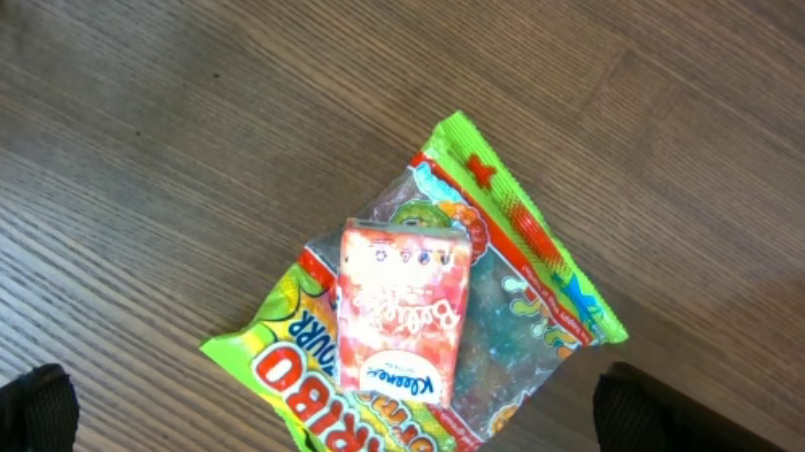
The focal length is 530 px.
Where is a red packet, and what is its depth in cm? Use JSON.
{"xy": [404, 281], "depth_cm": 21.0}
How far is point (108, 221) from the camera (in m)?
0.252
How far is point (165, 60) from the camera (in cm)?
24.3
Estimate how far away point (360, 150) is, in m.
0.256
